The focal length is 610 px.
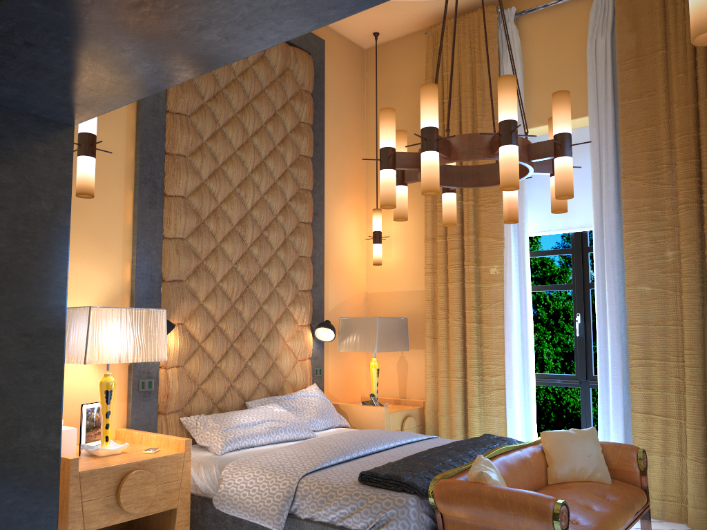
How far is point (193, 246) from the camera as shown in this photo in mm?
4307

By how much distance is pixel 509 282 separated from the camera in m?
4.98

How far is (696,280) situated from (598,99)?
1574 mm

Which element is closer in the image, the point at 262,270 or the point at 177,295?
the point at 177,295

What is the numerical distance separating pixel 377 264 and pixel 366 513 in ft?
10.1

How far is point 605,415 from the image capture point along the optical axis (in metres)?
4.53

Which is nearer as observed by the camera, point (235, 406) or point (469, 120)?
point (235, 406)

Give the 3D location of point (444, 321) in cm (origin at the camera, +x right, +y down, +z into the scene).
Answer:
(79, 38, 526)

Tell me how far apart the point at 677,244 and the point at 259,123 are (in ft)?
10.6

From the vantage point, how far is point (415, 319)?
5681mm

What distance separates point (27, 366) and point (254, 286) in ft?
8.39

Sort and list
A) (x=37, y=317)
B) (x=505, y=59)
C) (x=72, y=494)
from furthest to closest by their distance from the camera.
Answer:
(x=505, y=59) → (x=72, y=494) → (x=37, y=317)

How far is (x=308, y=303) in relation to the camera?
5205 mm

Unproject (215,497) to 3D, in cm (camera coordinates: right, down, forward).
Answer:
(-76, 121, 338)

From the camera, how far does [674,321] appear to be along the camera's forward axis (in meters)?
4.25

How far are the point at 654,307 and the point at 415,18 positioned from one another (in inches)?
131

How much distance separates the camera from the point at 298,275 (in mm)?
5135

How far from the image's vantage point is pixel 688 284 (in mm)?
4137

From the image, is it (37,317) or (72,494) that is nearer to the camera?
(37,317)

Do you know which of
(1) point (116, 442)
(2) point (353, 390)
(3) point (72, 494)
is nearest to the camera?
(3) point (72, 494)

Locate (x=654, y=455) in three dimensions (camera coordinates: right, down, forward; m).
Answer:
(2.10, 1.24, 4.27)

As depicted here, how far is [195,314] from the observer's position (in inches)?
169

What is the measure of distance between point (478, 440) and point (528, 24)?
11.6 ft
